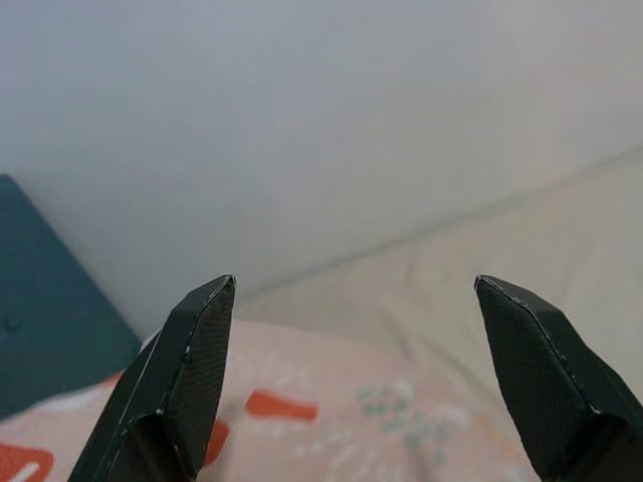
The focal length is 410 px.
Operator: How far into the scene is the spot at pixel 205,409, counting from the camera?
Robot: Around 8.4 cm.
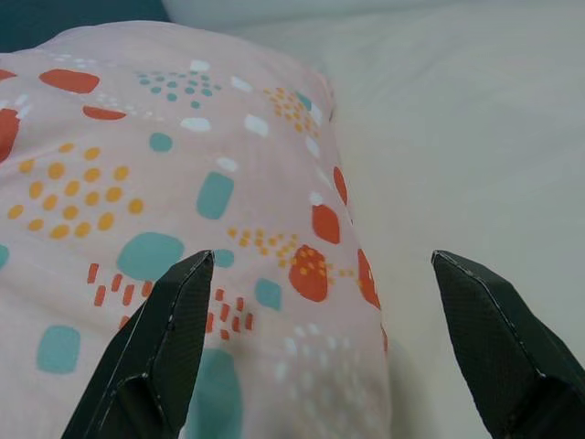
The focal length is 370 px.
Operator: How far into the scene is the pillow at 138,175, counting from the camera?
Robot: Around 19.9 cm.
